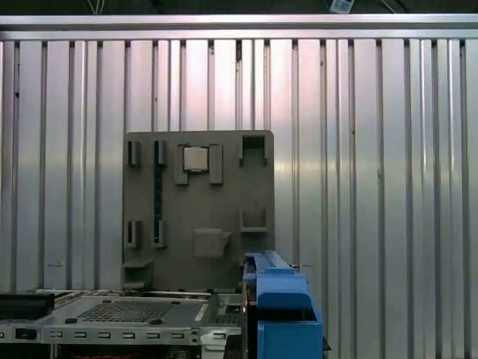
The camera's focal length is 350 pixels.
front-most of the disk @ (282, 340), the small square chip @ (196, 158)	disk
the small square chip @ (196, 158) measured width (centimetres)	3
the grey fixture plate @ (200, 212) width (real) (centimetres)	21
